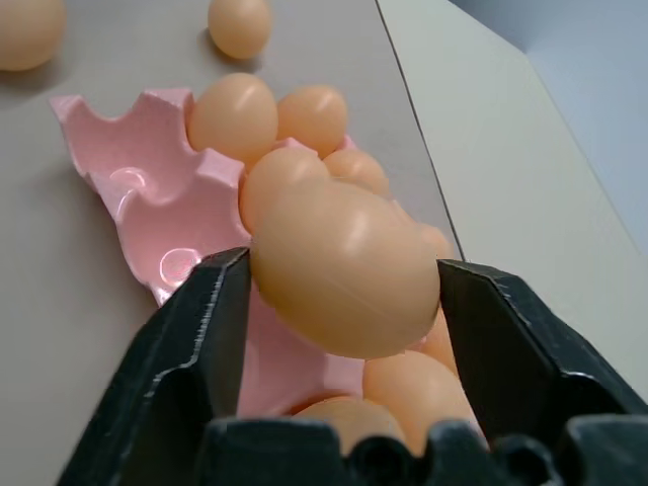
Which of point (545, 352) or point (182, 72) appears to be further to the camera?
point (182, 72)

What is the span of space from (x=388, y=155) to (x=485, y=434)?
0.244 metres

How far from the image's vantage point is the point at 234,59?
0.253 metres

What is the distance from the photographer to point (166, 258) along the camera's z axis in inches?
6.11

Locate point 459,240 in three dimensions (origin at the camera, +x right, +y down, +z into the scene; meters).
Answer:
(0.102, -0.001, 0.290)

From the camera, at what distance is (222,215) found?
16.0cm

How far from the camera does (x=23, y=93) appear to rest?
164 mm

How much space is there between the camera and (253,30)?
23.4 centimetres

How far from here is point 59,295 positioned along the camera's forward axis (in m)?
0.137

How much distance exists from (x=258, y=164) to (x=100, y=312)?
0.082m

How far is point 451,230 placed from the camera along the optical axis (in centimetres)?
29.1

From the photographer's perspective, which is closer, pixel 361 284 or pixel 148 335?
pixel 148 335

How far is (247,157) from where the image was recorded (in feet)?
0.567

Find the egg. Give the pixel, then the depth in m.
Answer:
[343,268], 0.085 m

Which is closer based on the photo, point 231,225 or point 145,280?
point 145,280

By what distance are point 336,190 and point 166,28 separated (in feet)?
0.668

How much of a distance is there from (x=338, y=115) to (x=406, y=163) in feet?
0.372

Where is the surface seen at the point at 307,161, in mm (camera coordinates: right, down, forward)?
(-5, -33, 165)
